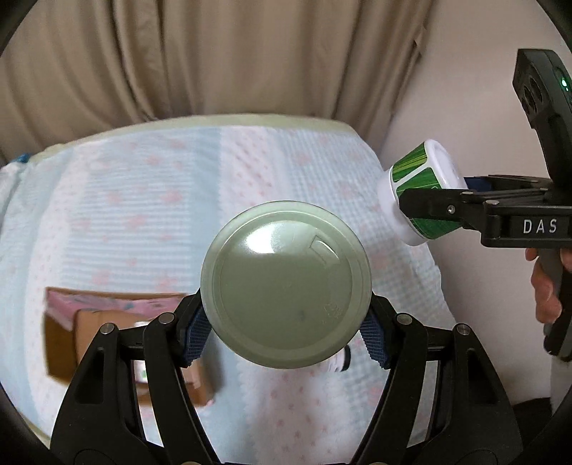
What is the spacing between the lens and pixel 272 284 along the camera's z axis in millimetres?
87

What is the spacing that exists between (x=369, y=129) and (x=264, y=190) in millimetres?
578

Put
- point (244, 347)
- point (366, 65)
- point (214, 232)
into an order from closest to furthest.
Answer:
point (244, 347), point (214, 232), point (366, 65)

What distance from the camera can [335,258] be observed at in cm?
9.1

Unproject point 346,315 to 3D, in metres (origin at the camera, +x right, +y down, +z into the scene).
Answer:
(0.025, 0.040, 0.084)

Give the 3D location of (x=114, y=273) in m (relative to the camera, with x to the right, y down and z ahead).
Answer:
(-0.348, 0.106, 0.337)

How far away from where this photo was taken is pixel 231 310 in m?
0.083

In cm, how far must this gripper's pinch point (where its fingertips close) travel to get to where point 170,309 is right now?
26.7

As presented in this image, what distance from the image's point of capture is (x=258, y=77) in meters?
0.600

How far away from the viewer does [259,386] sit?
0.933 ft

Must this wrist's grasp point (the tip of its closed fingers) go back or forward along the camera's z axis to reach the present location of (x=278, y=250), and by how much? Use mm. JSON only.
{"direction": "back", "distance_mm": 39}

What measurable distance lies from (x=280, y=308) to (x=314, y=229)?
0.037 m

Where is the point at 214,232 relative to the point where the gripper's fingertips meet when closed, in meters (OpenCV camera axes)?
(-0.146, -0.012, 0.303)

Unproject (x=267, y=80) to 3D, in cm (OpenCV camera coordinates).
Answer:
(-6.1, -46.3, 61.6)

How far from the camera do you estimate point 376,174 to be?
62.6 centimetres

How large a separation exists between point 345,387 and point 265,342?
34.5 cm

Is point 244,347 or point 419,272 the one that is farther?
point 419,272

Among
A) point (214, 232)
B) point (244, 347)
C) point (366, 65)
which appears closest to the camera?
point (244, 347)

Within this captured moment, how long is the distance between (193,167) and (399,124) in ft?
2.461

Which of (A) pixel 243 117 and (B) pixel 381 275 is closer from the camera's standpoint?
(B) pixel 381 275

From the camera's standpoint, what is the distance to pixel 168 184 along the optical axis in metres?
0.479

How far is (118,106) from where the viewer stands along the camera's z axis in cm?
54.4

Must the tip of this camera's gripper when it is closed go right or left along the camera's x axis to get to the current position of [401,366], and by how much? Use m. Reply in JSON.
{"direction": "right", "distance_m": 0.040}

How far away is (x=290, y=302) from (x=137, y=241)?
17.16 inches

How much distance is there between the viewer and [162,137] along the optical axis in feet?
1.856

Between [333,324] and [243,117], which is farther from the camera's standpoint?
[243,117]

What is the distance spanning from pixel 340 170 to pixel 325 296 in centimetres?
56.2
